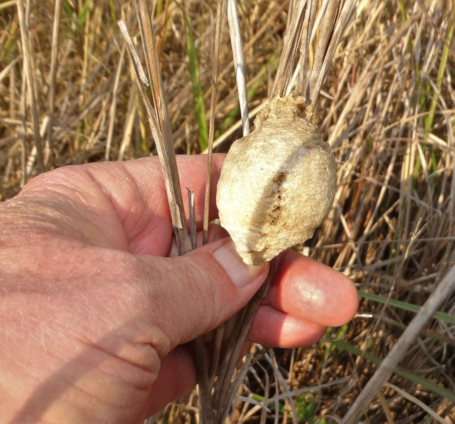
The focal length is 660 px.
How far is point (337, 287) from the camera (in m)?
0.29
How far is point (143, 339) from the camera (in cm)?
22.8
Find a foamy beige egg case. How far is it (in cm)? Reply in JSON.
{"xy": [276, 182], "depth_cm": 23.1}
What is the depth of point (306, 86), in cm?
25.6
